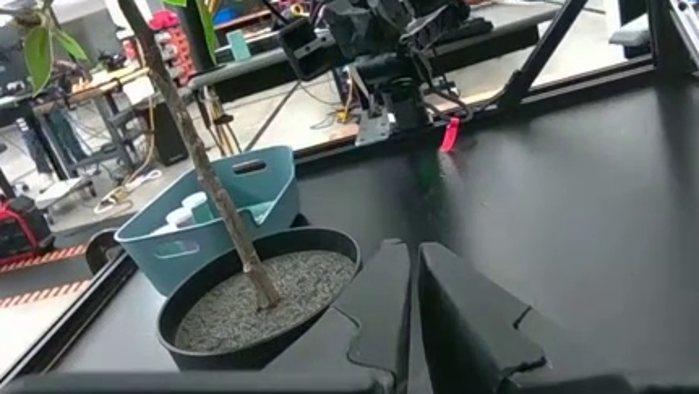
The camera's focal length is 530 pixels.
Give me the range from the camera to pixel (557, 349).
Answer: 6.3 centimetres.
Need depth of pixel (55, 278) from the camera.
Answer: 235.6 centimetres.
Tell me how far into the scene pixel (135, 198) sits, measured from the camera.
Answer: 294.0 centimetres.
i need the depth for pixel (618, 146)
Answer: 41.4 centimetres.
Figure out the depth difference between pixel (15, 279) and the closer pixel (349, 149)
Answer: 189.7 centimetres.
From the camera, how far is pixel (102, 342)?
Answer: 42.9 centimetres.
